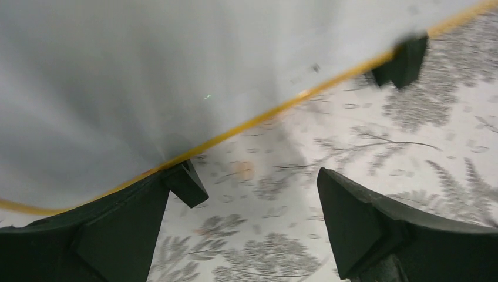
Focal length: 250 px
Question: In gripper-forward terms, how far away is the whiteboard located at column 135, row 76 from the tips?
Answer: 5.5 cm

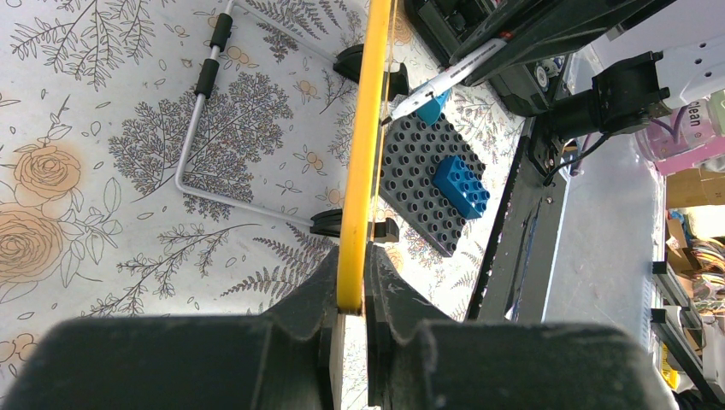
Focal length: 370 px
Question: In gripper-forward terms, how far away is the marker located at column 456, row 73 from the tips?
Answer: 11.0 cm

